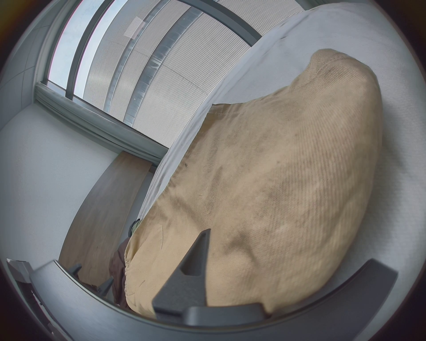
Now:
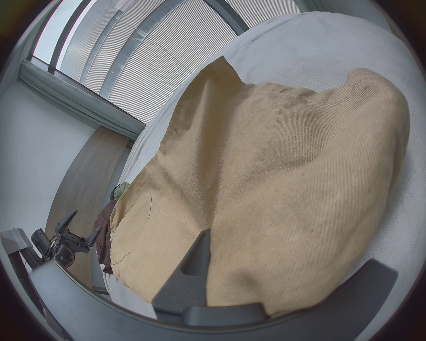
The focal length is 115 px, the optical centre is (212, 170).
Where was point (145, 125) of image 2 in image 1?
[166, 150]
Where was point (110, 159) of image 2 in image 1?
[132, 185]
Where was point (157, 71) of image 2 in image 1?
[175, 94]
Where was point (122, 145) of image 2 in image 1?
[145, 170]
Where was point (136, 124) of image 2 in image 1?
[158, 148]
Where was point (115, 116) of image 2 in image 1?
[137, 142]
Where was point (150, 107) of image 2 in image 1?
[172, 132]
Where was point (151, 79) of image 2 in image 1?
[170, 102]
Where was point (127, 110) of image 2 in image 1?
[148, 135]
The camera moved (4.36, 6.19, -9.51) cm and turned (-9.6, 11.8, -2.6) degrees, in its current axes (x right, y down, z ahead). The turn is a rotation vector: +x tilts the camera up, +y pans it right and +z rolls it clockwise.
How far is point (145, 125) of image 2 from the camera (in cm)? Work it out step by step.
Same point in image 1: (166, 150)
Lens distortion: too large to triangulate
Depth by eye ≈ 112.5 cm
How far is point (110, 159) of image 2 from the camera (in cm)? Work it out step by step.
Same point in image 1: (132, 185)
Lens distortion: too large to triangulate
Depth by eye ≈ 87.9 cm
